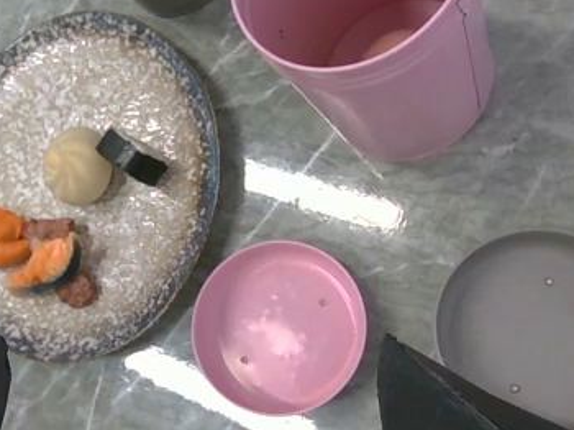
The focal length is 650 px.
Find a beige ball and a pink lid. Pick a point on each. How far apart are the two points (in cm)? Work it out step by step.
Beige ball: at (77, 176), depth ≈ 46.7 cm
Pink lid: at (277, 315), depth ≈ 43.0 cm
Gap across the image ≈ 17.2 cm
Depth gap = 46.7 − 43.0 = 3.7 cm
Total distance = √(gap across the image² + depth gap²) = √(17.2² + 3.7²) = 17.6 cm
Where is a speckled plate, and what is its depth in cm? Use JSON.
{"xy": [95, 69], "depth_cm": 51.3}
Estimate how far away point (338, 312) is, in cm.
41.5
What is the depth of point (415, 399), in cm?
12.0
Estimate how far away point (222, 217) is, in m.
0.463
